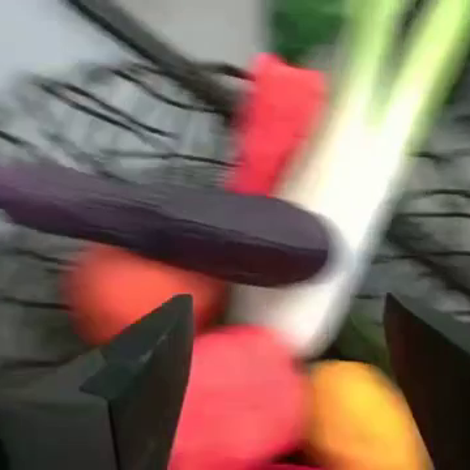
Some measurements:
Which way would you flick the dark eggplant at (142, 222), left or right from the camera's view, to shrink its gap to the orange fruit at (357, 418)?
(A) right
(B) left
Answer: A
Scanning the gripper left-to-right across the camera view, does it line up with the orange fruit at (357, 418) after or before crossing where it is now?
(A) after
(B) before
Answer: A
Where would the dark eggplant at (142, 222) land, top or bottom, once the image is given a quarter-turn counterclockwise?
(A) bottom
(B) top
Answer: A
